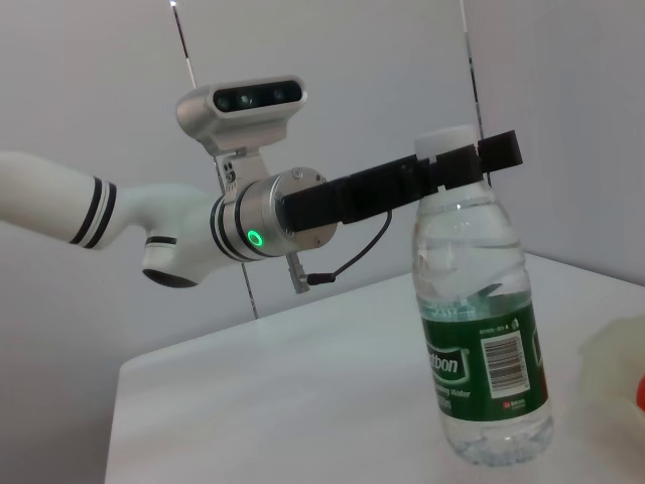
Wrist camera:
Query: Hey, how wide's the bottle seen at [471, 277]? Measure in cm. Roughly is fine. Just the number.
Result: 6
